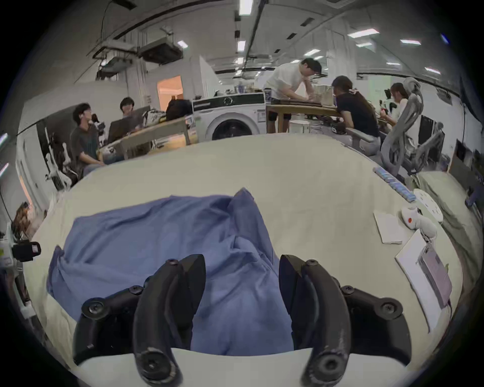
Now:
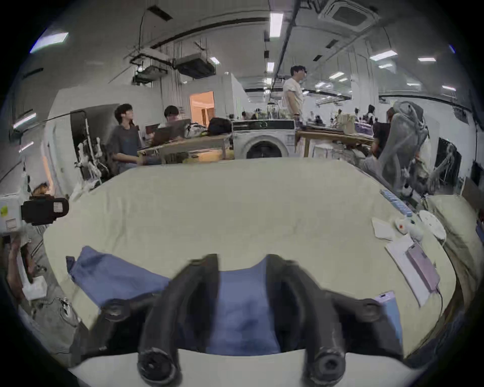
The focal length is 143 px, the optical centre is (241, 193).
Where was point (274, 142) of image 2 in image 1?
[243, 120]
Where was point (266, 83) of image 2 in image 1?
[237, 63]
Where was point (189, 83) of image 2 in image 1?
[155, 70]
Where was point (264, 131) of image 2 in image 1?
[230, 108]
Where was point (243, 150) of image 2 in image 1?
[207, 131]
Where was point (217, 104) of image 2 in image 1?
[186, 89]
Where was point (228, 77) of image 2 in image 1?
[196, 60]
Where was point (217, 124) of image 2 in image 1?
[176, 106]
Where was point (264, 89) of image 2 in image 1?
[235, 70]
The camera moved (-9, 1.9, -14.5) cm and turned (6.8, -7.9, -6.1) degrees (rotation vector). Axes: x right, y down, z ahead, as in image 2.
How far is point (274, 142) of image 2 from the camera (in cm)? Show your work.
Same point in image 1: (243, 120)
Lens distortion: too large to triangulate
Estimated depth ≈ 125.2 cm
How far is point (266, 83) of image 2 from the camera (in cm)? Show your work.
Same point in image 1: (237, 63)
Lens distortion: too large to triangulate
Estimated depth ≈ 623.4 cm
